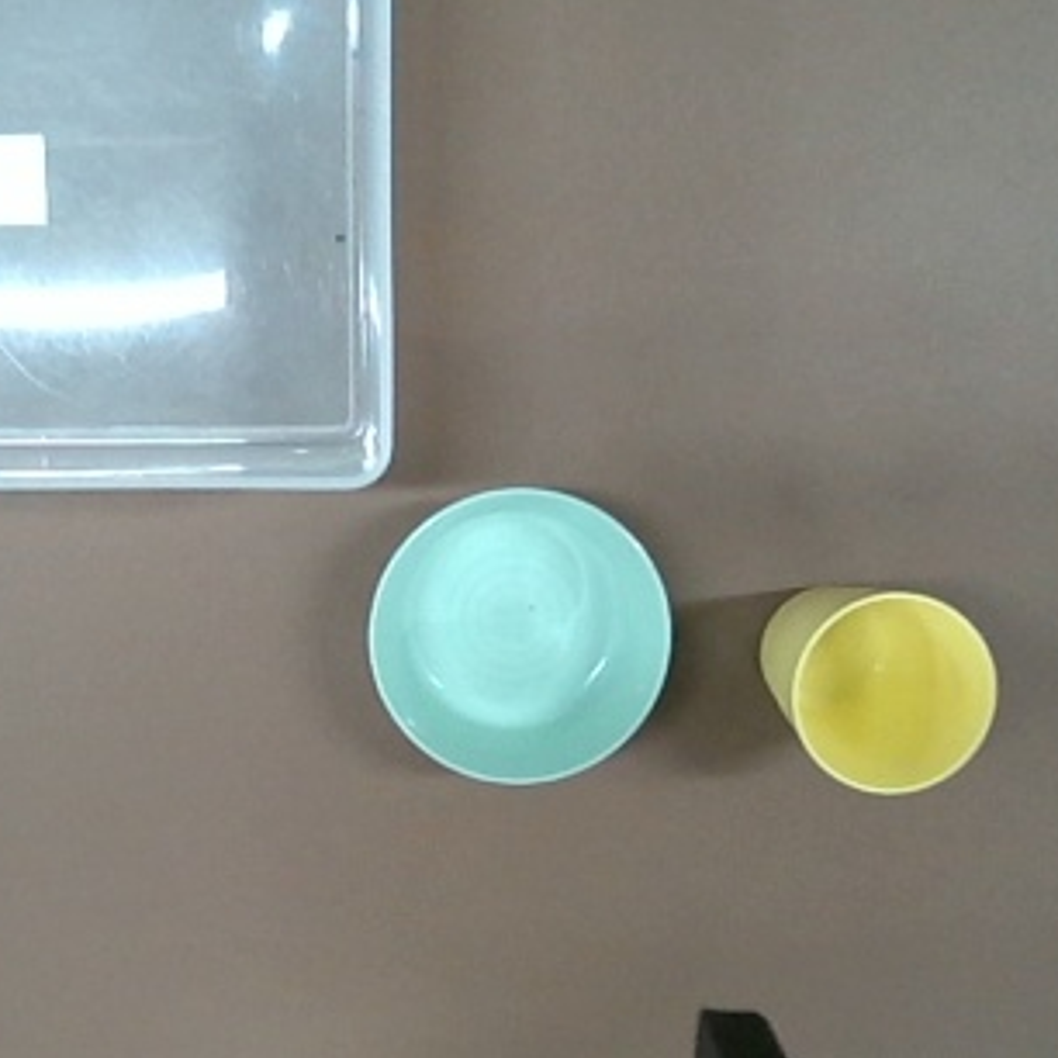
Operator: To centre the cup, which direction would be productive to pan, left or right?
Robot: Right
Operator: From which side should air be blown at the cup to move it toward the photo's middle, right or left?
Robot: Right
